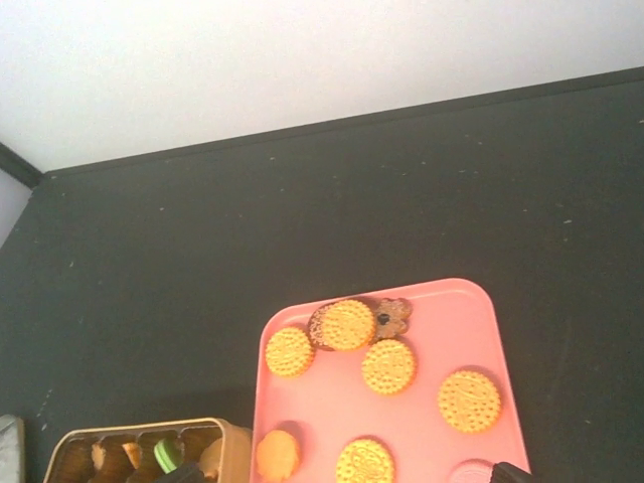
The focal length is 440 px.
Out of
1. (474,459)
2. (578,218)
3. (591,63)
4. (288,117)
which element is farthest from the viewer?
(288,117)

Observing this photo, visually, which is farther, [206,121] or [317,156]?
[206,121]

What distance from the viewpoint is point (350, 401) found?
1.223 ft

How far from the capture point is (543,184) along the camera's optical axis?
1.352ft

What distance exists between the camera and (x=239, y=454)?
0.356 meters

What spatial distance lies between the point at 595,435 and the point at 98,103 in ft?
2.341

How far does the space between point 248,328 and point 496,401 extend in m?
0.250

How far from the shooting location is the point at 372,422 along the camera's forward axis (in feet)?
1.172

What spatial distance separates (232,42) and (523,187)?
369mm

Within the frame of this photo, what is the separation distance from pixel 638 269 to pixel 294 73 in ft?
1.394

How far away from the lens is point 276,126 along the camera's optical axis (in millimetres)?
629

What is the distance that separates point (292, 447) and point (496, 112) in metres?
0.404

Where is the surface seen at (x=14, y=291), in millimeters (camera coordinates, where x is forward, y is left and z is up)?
(650, 450, -73)

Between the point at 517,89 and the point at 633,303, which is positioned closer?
the point at 633,303

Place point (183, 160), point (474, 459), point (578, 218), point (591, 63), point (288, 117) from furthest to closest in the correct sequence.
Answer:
point (183, 160) > point (288, 117) > point (591, 63) > point (578, 218) > point (474, 459)

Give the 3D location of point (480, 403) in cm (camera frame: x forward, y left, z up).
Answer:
(32.4, -12.0, -12.3)

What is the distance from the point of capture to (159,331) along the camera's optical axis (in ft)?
1.640

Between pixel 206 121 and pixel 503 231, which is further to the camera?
pixel 206 121

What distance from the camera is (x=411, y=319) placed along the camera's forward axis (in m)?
0.390

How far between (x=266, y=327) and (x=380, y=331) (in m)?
0.117

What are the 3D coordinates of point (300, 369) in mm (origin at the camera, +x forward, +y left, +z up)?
(397, 19, -117)

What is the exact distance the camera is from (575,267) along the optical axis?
36.1cm

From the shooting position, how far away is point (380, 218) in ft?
1.527
